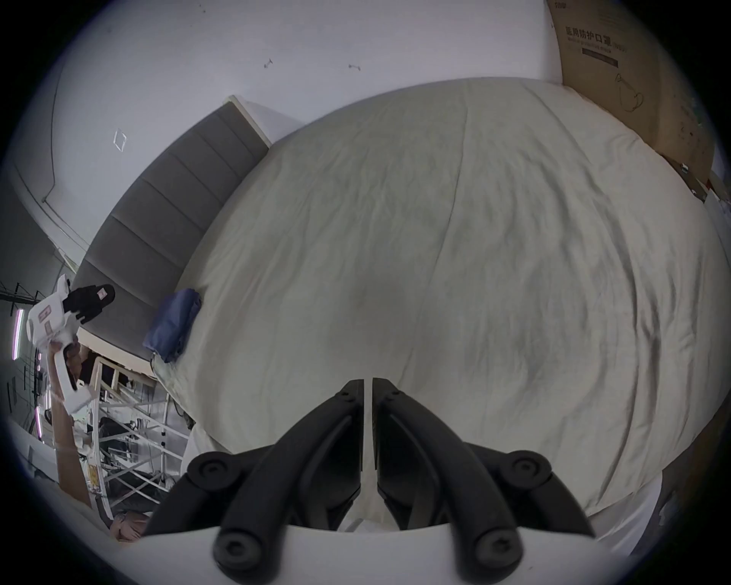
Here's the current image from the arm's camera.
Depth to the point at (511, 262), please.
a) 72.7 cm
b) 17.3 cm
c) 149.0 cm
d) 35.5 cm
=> b
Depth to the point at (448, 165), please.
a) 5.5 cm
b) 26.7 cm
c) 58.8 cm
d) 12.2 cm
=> b
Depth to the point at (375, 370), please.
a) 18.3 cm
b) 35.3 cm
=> a
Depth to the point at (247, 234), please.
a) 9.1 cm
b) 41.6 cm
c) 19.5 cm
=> b
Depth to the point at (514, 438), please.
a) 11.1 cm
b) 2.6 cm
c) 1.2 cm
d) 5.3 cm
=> a
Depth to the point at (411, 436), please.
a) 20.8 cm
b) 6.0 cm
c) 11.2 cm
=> b
